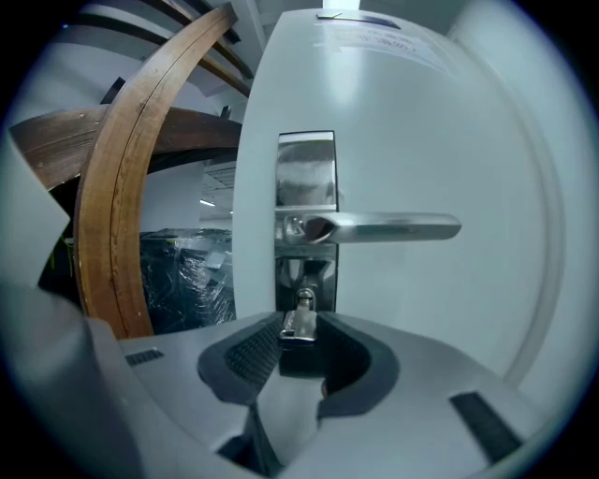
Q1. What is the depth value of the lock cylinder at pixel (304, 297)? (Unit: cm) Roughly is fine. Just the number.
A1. 14

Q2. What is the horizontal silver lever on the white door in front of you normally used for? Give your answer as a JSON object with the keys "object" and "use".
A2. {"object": "door handle", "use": "opening and closing the door"}

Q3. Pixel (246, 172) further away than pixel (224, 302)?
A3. No

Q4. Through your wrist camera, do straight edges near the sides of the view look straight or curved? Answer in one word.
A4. Curved

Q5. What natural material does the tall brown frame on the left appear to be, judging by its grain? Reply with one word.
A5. Wood

